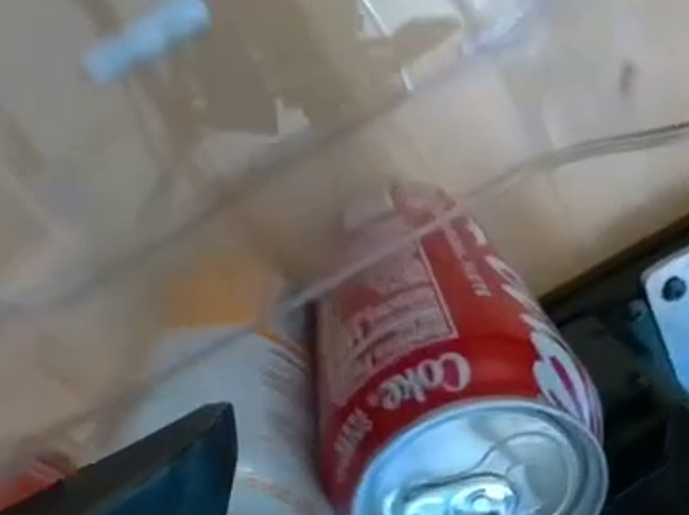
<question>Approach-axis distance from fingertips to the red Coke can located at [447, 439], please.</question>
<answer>Around 0.016m.</answer>
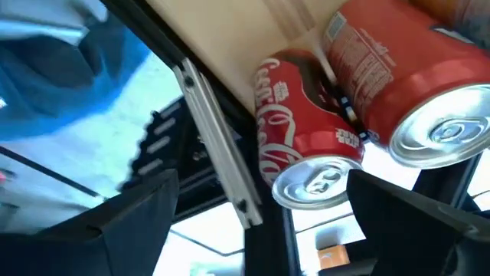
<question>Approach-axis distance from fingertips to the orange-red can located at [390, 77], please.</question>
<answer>Around 0.039m.</answer>
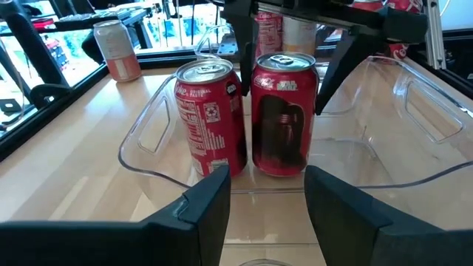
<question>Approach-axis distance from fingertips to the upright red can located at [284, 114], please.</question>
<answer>Around 0.113m.</answer>
